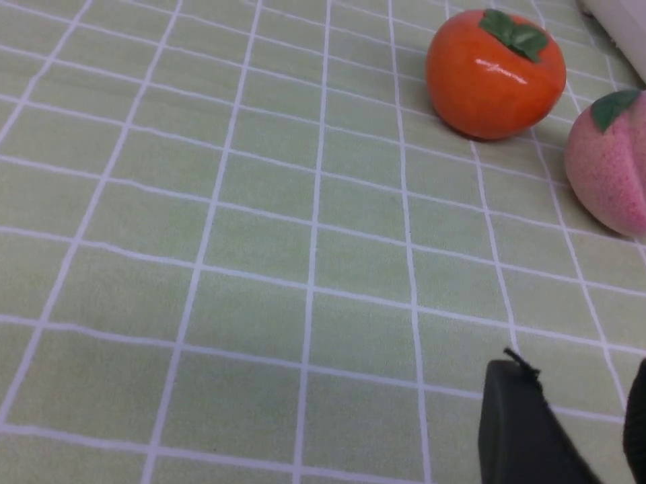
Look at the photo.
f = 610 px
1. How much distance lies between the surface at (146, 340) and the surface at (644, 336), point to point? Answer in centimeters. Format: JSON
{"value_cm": 22.8}
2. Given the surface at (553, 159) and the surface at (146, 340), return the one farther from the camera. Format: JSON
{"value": "surface at (553, 159)"}
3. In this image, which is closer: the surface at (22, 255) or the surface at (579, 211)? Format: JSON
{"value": "surface at (22, 255)"}
